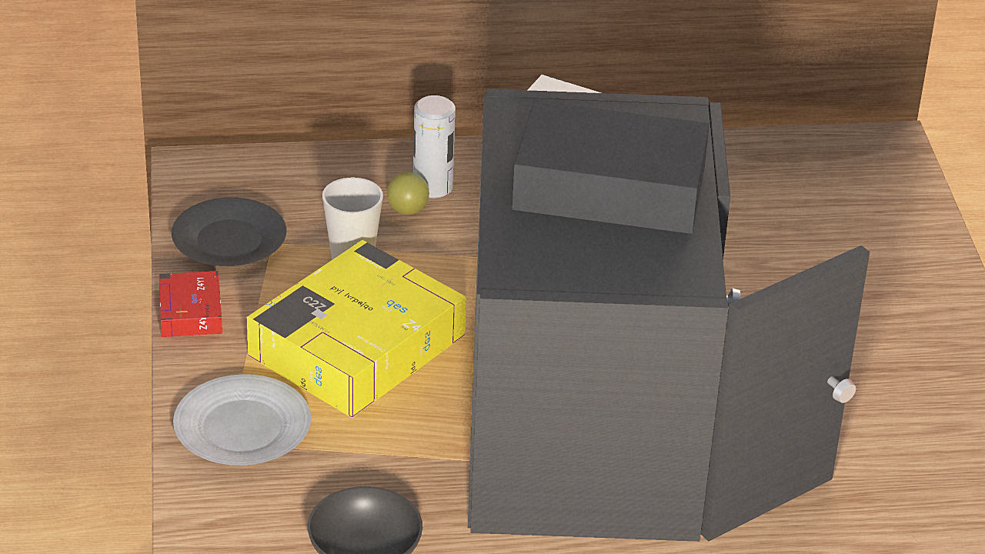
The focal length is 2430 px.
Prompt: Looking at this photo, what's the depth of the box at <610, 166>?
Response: 8.5 feet

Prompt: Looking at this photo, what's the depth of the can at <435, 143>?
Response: 10.3 feet

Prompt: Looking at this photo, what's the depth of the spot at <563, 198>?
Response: 8.6 feet

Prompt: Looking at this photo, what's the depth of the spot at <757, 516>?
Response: 9.0 feet

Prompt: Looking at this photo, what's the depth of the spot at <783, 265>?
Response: 10.2 feet

